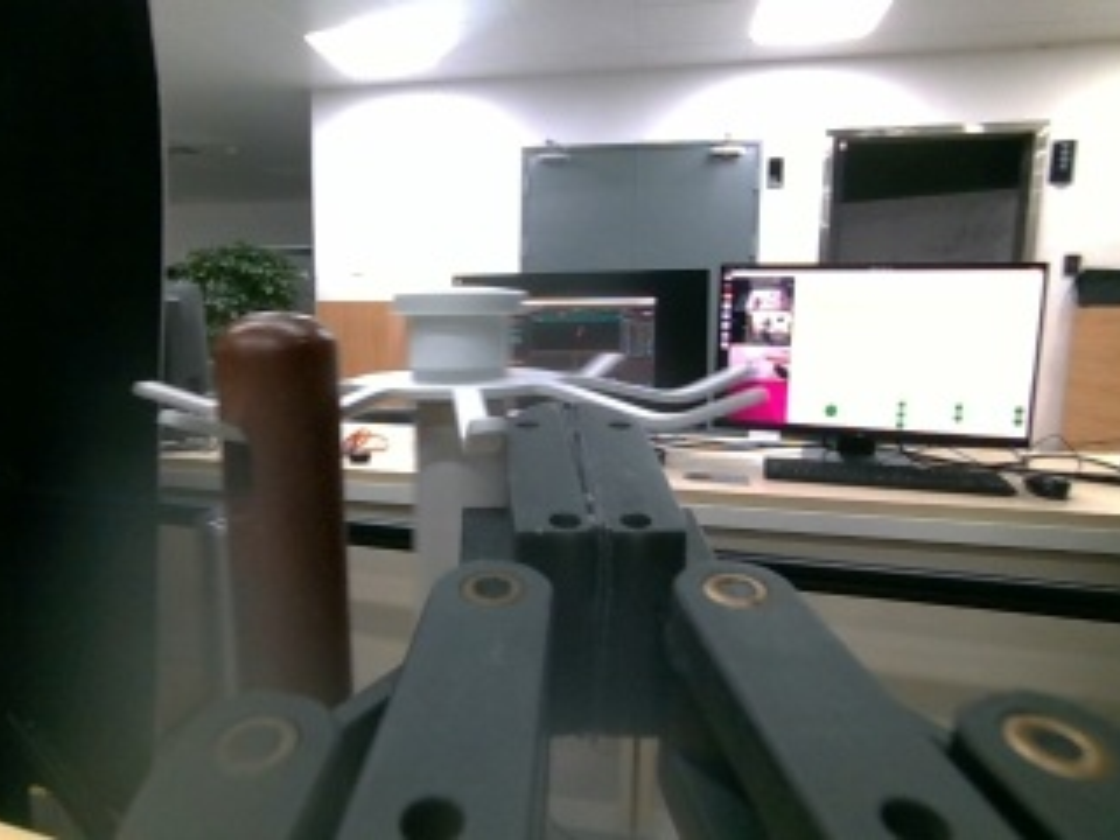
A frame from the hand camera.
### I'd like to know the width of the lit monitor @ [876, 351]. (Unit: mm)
Probably around 338 millimetres.

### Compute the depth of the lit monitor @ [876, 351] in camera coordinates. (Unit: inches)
59.5 inches or so.

